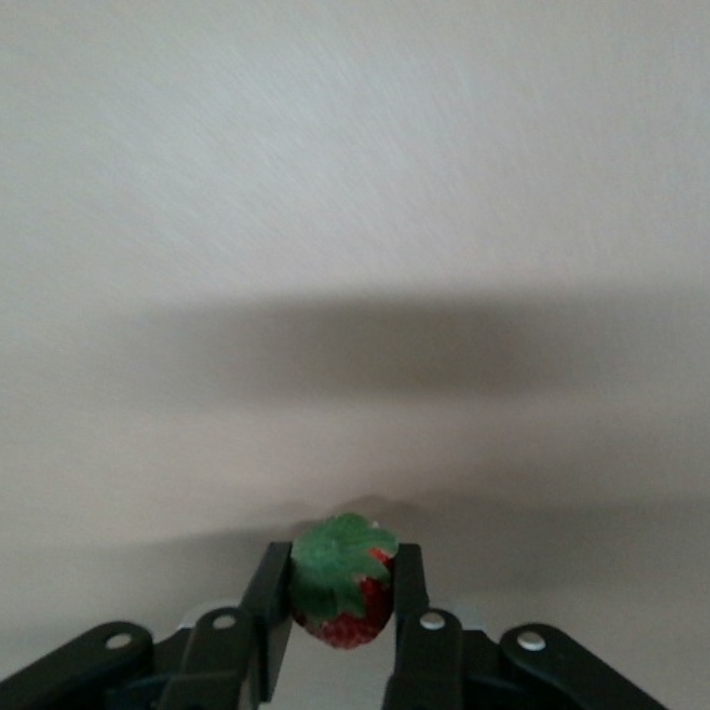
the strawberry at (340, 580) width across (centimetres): 2.4
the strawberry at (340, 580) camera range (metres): 0.137
